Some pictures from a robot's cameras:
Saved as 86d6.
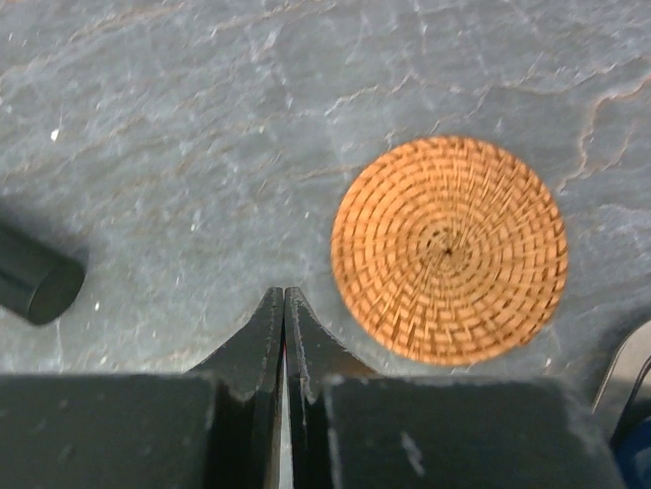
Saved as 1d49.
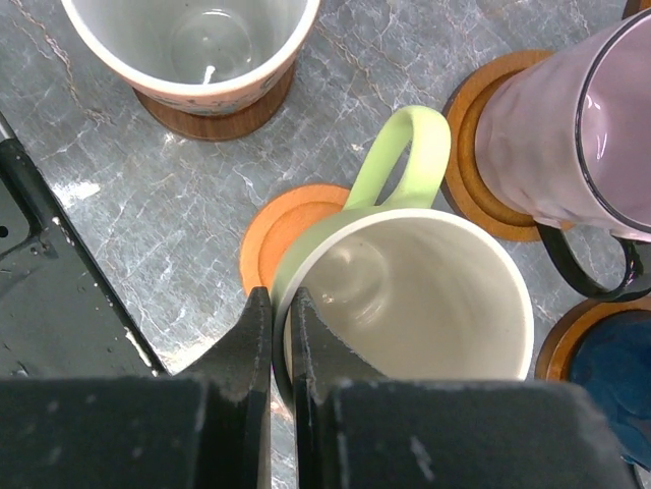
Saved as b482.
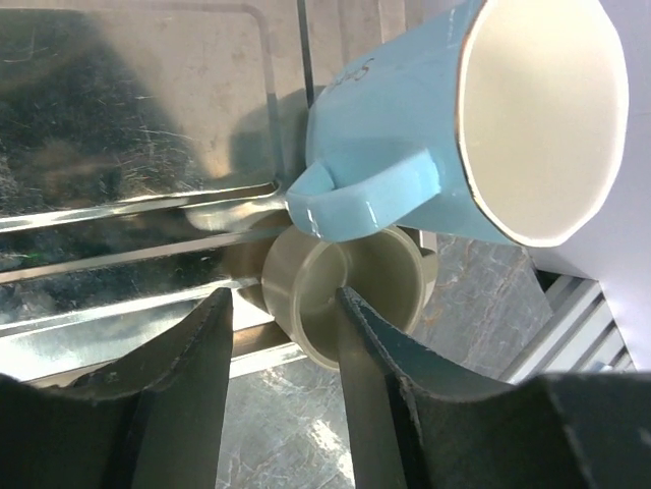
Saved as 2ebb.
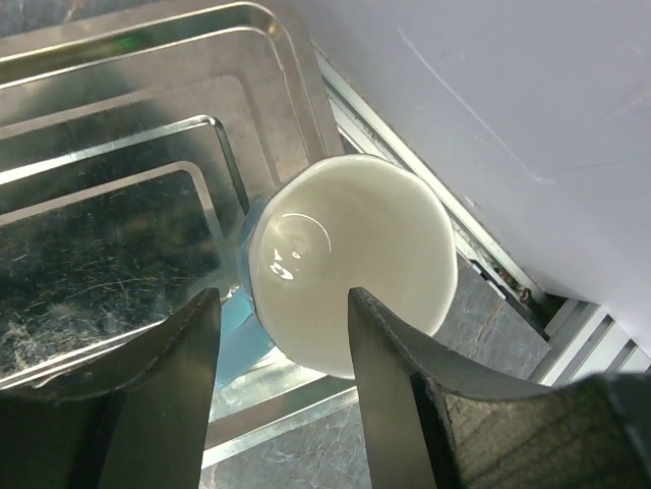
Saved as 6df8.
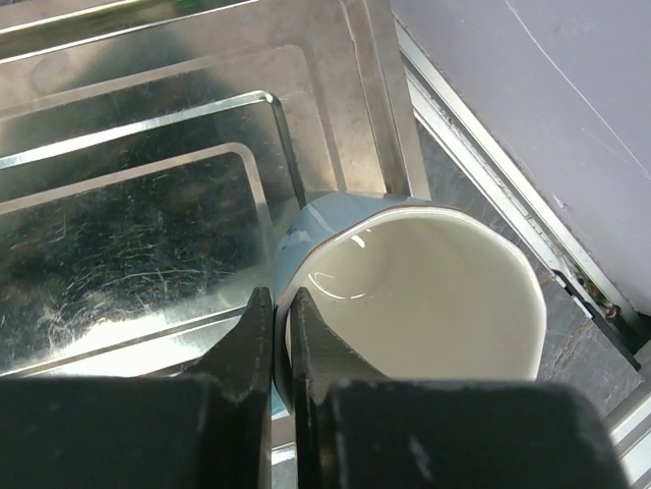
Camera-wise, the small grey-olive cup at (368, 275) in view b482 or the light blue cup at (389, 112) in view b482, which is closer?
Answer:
The light blue cup.
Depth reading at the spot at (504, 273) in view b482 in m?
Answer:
About 0.303 m.
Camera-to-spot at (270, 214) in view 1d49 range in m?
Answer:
About 0.244 m.
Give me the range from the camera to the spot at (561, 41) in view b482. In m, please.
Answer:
About 0.154 m.
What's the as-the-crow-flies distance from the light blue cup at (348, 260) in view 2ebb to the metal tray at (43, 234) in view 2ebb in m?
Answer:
About 0.169 m.
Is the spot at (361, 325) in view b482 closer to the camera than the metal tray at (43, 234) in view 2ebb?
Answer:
Yes.
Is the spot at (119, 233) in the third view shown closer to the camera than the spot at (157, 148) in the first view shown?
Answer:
Yes.
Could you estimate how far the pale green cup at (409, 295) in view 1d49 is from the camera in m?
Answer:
About 0.179 m.
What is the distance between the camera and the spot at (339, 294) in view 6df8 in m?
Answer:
About 0.204 m.
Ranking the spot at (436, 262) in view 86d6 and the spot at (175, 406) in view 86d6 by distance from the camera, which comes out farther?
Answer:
The spot at (436, 262) in view 86d6.
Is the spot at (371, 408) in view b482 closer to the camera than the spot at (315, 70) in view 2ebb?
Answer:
Yes.
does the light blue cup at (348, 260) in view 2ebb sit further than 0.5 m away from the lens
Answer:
No.
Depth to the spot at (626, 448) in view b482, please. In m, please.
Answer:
About 0.032 m.
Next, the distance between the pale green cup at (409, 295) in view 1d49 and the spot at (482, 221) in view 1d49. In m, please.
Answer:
About 0.108 m.
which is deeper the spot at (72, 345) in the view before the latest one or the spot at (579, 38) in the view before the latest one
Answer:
The spot at (72, 345) in the view before the latest one.
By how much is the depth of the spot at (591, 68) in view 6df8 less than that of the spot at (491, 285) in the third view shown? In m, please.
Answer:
0.101 m.
